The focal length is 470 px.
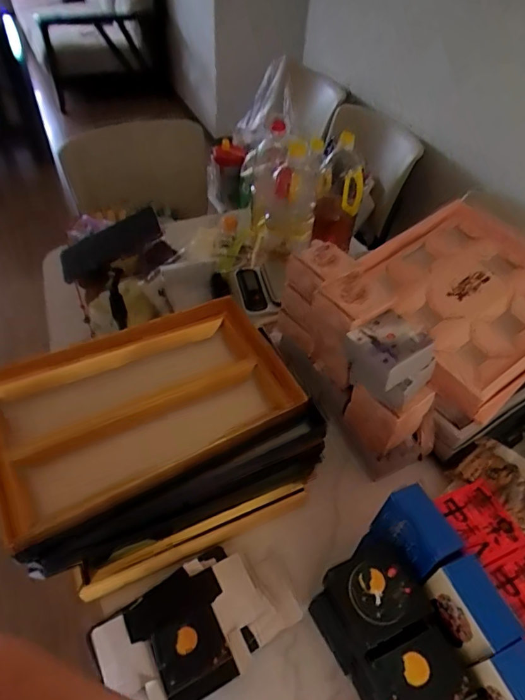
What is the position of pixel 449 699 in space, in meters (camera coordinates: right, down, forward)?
(0.181, 0.339, 0.454)

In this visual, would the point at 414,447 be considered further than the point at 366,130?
No

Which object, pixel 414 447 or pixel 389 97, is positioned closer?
pixel 414 447

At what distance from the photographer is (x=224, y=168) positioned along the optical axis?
1653 mm

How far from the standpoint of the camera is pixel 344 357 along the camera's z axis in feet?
2.272

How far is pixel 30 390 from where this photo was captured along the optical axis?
2.082 ft

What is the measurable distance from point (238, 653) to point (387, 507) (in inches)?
10.05

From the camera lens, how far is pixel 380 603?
1.666 feet

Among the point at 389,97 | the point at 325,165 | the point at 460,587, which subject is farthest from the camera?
the point at 389,97

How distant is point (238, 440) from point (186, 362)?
0.585 feet

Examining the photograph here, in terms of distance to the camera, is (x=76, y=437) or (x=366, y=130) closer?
(x=76, y=437)

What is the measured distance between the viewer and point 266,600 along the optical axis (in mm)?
620

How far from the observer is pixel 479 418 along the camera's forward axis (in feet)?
2.371

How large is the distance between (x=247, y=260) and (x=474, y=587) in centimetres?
72.7

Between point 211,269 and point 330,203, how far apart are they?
29.3 centimetres

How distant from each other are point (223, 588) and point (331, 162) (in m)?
0.797

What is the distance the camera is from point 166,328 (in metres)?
0.701

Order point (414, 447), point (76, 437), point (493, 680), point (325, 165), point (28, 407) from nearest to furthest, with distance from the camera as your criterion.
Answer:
point (493, 680), point (76, 437), point (28, 407), point (414, 447), point (325, 165)

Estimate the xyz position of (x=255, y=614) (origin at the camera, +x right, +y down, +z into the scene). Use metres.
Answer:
(-0.009, 0.343, 0.607)

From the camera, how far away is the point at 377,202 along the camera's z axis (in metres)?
1.386

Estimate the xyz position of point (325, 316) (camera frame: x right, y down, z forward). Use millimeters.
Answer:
(93, -49, 684)

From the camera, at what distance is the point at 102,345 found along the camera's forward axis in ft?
2.145

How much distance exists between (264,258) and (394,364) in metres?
0.490
